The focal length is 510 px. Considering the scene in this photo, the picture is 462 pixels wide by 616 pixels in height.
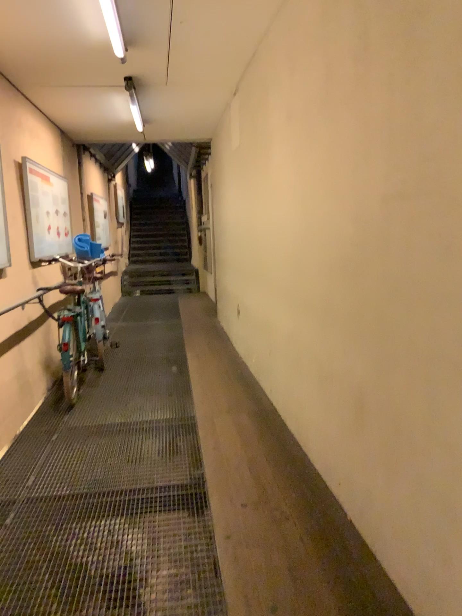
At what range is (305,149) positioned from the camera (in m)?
2.68

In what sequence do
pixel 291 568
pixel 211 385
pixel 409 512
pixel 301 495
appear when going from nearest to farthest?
pixel 409 512 < pixel 291 568 < pixel 301 495 < pixel 211 385

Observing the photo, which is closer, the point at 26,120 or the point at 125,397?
the point at 125,397

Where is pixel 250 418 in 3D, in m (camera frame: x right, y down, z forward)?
(0.14, 0.83, 3.61)

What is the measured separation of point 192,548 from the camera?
6.99 feet

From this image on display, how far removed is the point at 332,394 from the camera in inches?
95.7

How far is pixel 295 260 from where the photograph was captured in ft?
9.77

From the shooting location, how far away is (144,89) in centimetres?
434

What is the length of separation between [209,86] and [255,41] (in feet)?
3.16

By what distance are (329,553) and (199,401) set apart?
2065 mm

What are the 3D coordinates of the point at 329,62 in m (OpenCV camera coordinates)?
(0.44, -1.05, 2.24)

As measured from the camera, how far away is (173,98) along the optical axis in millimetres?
4707

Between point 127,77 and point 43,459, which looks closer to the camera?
point 43,459

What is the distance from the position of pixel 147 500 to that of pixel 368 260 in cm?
159

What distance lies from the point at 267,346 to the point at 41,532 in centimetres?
207

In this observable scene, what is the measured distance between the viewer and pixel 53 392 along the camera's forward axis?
4164 millimetres

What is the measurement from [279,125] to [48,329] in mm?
2563

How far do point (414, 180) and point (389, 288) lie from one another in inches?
15.1

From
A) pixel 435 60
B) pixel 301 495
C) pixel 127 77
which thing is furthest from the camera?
pixel 127 77

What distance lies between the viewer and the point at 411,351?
5.33 feet

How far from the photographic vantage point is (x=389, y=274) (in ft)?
5.79

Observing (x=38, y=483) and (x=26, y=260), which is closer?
(x=38, y=483)

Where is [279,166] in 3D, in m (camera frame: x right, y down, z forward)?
(0.31, -0.86, 3.25)
